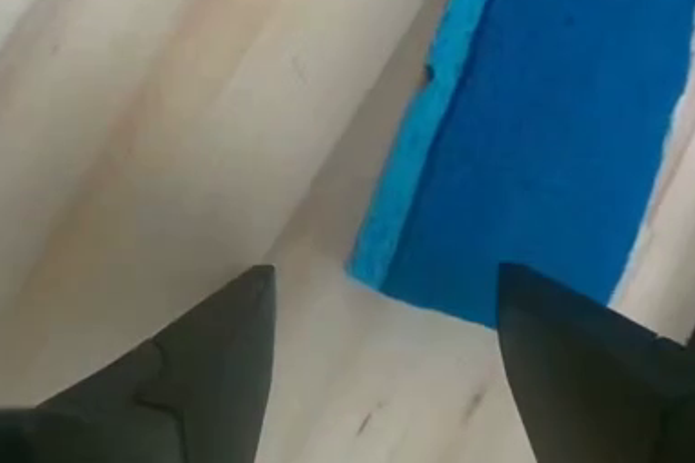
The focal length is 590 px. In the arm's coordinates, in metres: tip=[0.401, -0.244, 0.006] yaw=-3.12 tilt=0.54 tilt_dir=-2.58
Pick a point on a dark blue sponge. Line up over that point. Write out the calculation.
Dark blue sponge: at (527, 157)
Spot straight below the gripper: (390, 287)
Offset right in the picture ~ 0.032 m
Offset up in the picture ~ 0.024 m
Picture right, in the arm's axes = (cos(yaw), sin(yaw)) = (cos(-3.12), sin(-3.12)) = (-1.000, -0.022)
Picture up, in the arm's axes = (-sin(yaw), cos(yaw)) = (0.022, -1.000)
Move = offset right * picture right + offset up * picture up = 0.032 * (-1.000, -0.022) + 0.024 * (0.022, -1.000) = (-0.031, -0.025) m
Goal = tip + move = (0.401, -0.244) + (-0.031, -0.025) = (0.370, -0.269) m
Distance to move = sqrt((-0.031)**2 + (-0.025)**2) = 0.040 m
Already lined up (within 0.02 m)? 0.040 >= 0.02, so no
